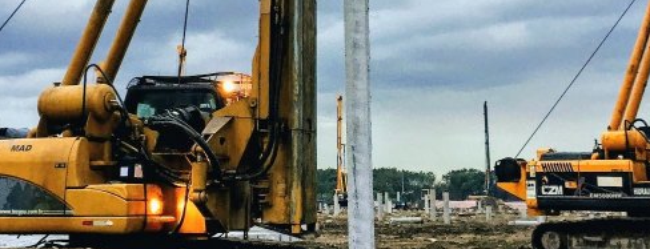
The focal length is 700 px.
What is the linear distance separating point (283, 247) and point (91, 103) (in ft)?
9.09

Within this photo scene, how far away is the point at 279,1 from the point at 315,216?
228 cm

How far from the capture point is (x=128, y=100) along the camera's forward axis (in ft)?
28.9

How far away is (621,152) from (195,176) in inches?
399

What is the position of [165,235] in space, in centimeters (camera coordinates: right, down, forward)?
(-158, 110, 688)

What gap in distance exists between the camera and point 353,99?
281 inches

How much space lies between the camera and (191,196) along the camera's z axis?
22.2 ft

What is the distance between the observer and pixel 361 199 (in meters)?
6.97

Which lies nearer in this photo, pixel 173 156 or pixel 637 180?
pixel 173 156

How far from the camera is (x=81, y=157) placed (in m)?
6.60

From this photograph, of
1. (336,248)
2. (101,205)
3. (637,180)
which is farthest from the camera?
(637,180)

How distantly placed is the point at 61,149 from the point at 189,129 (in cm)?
121

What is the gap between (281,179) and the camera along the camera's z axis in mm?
7227

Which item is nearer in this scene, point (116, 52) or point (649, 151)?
point (116, 52)

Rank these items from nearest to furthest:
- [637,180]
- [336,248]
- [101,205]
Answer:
[101,205], [336,248], [637,180]

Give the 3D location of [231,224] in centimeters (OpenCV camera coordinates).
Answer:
(-98, 105, 725)

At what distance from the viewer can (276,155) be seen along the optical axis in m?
7.21

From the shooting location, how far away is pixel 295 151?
7211 mm

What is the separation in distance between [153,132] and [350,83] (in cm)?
214

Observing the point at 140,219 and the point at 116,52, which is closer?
the point at 140,219

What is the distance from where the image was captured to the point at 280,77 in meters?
7.23

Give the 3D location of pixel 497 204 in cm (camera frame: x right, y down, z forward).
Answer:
(1326, 615, 5305)

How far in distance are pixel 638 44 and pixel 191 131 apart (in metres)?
13.0
